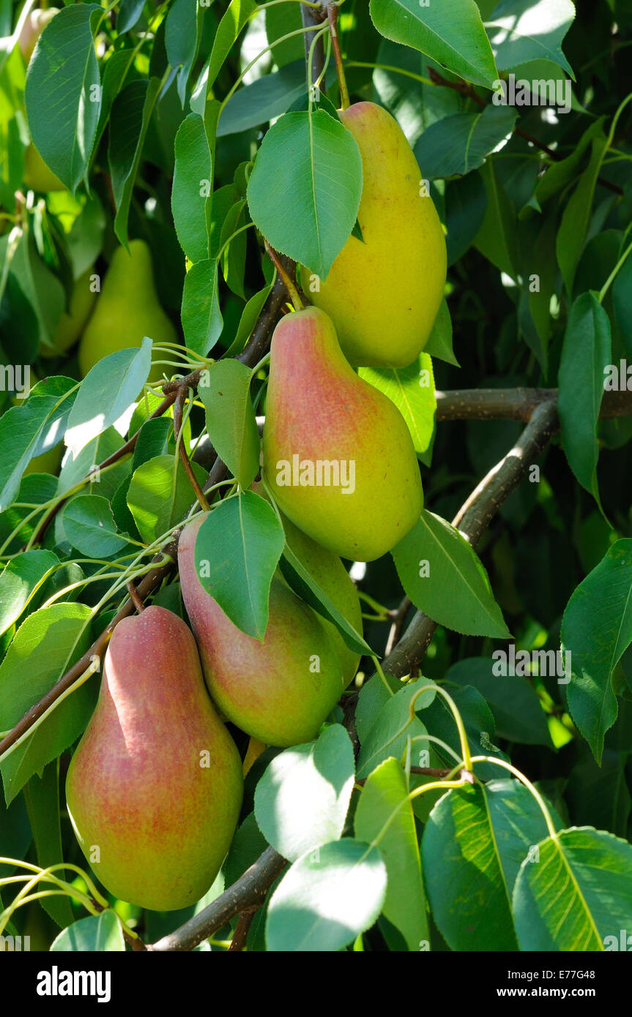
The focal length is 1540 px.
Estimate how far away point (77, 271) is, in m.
0.89
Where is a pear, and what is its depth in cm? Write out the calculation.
Location: (154, 771)
Edges: (151, 606), (158, 908)
Size in the image = sqrt((158 - 151)^2 + (908 - 606)^2) = 302 px
Real size: about 10.6 cm
Depth = focal length * real size / size in the image = 1540 * 10.6 / 302 = 54.1 cm
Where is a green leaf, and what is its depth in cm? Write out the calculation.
Location: (582, 385)
Edges: (586, 294), (597, 501)
Size in the image = sqrt((597 - 586)^2 + (501 - 294)^2) = 207 px
Real size: about 9.3 cm
Depth = focal length * real size / size in the image = 1540 * 9.3 / 207 = 69.2 cm
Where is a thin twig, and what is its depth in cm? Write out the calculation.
Location: (226, 904)
Edges: (160, 951), (284, 858)
Size in the image = sqrt((284 - 160)^2 + (951 - 858)^2) = 155 px
Real size: about 5.5 cm
Depth = focal length * real size / size in the image = 1540 * 5.5 / 155 = 54.6 cm
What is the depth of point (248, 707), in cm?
54.4
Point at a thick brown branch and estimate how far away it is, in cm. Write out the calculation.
Location: (478, 524)
Edges: (391, 672), (550, 399)
Size in the image = sqrt((550 - 391)^2 + (672 - 399)^2) = 316 px
Real size: about 14.7 cm
Depth = focal length * real size / size in the image = 1540 * 14.7 / 316 = 71.6 cm
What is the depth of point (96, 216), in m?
0.90
